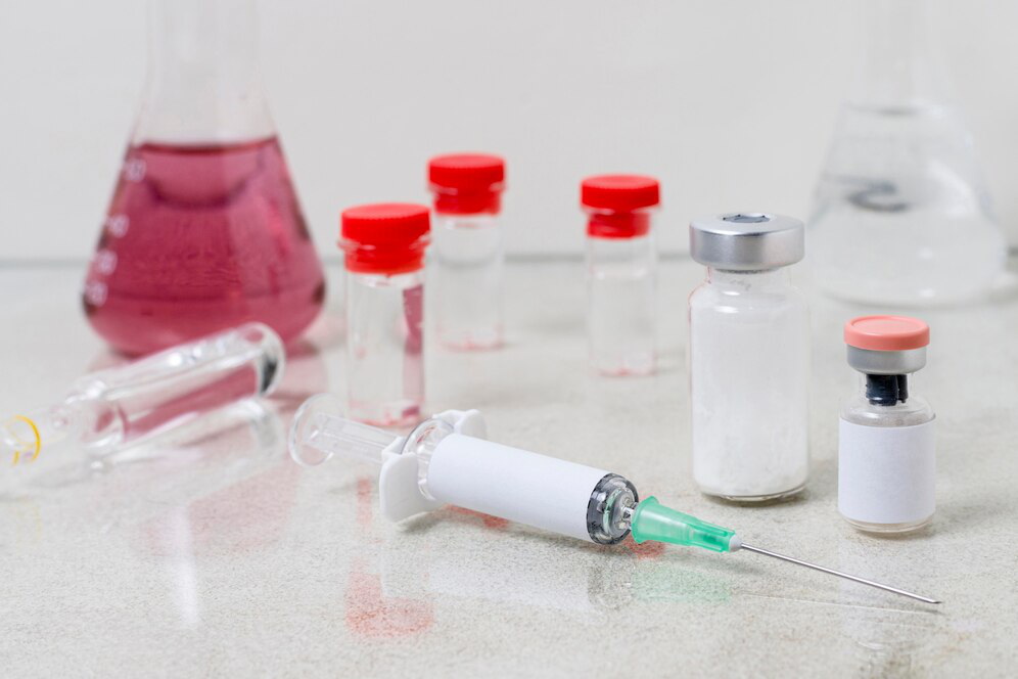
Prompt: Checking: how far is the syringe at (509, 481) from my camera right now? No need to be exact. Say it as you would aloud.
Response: Thirty-five centimetres

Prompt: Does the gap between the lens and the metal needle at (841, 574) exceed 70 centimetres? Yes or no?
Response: No

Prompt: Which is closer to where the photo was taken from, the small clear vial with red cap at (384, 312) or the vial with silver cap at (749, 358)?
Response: The vial with silver cap

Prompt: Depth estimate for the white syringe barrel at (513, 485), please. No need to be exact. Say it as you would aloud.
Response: Thirty-five centimetres

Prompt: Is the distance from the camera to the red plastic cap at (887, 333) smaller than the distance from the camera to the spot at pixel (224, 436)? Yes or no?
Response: Yes

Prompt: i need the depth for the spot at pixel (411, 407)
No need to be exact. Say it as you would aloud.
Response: Forty-two centimetres

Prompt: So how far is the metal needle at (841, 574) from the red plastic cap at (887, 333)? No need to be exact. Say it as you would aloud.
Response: Four centimetres

